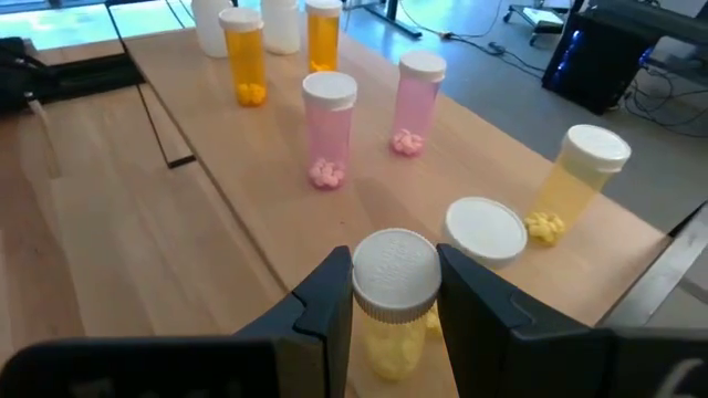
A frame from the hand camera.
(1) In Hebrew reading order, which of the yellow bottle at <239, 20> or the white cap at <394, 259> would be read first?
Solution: the white cap
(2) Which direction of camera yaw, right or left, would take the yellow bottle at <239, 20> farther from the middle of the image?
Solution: right
